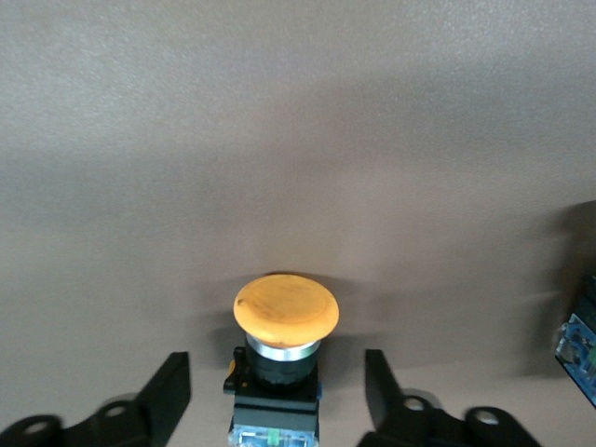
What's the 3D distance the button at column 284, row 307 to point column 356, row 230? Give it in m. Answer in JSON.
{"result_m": 0.040}
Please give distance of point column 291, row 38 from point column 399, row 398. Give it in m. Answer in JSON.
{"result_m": 0.121}
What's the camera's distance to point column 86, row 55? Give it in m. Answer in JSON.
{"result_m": 0.121}
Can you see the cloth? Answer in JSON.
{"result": false}
